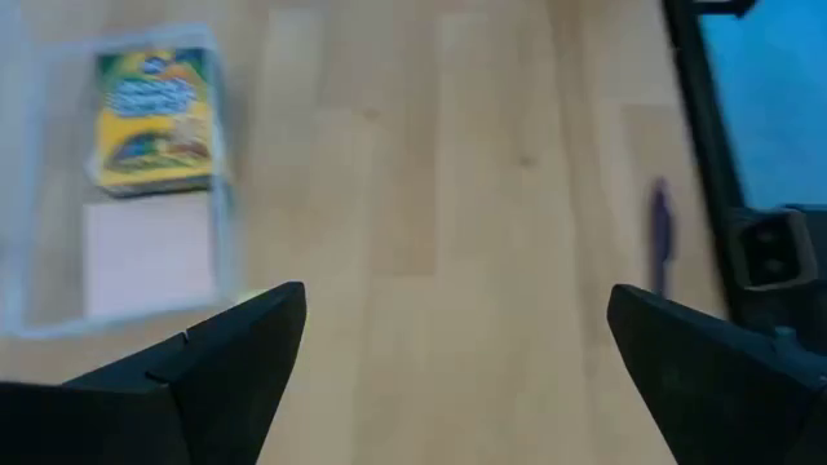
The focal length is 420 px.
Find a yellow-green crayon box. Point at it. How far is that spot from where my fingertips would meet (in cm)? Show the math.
Where the fingertips would meet: pixel (455, 309), depth ~ 11.0 cm
Yellow-green crayon box: pixel (157, 124), depth ~ 27.0 cm
Ahead = object depth - fingertip depth = 27.0 - 11.0 = 16.0 cm
Right of the fingertips ~ -18.0 cm
Down from the fingertips ~ -9.2 cm
Straight-line distance = sqrt(ahead**2 + right**2 + down**2) = sqrt(16.0**2 + (-18.0)**2 + (-9.2)**2) = 25.8 cm
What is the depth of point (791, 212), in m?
0.235
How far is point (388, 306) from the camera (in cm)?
26.9
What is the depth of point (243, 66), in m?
0.334
